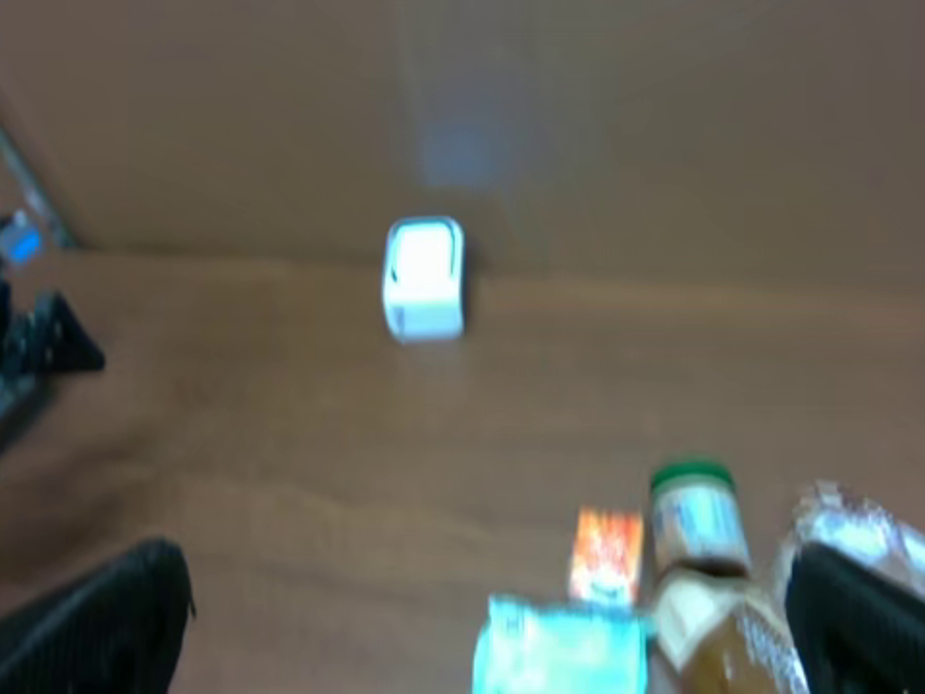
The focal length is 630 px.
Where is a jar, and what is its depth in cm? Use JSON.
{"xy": [696, 513], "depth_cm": 44.8}
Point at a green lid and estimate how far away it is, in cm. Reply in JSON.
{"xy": [683, 469], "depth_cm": 48.2}
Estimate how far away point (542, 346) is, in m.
0.708
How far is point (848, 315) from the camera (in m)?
0.681
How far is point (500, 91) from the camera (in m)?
0.674
